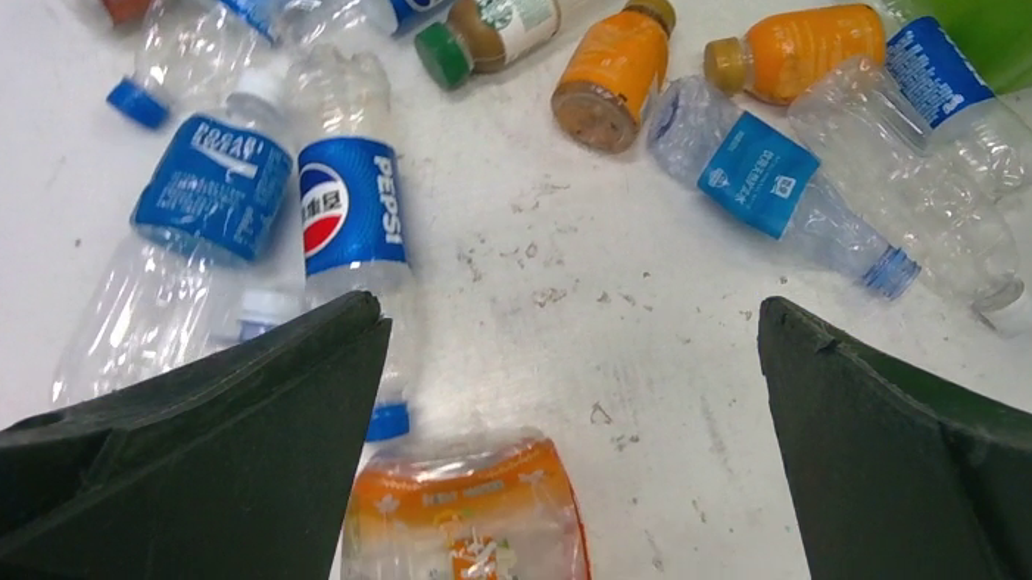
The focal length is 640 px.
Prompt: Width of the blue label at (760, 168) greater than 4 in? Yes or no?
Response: no

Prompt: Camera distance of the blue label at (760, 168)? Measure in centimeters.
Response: It's roughly 42.2 cm from the lens.

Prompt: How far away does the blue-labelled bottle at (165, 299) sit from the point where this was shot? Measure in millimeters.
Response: 326 mm from the camera.

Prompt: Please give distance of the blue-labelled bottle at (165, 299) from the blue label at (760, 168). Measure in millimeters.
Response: Just about 354 mm.

